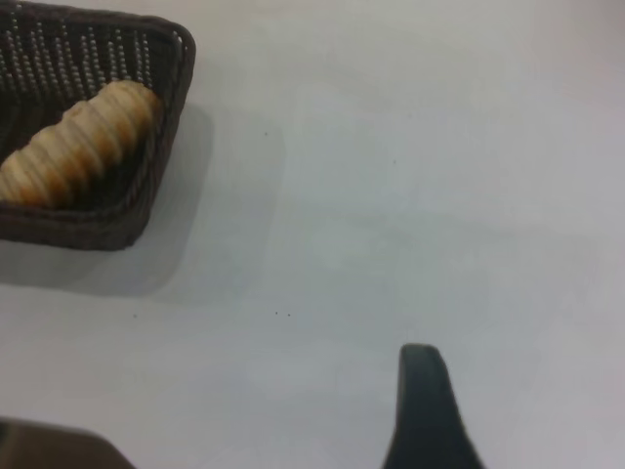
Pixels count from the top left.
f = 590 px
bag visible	N.
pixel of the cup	Not in frame.
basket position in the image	(118, 220)
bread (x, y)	(79, 142)
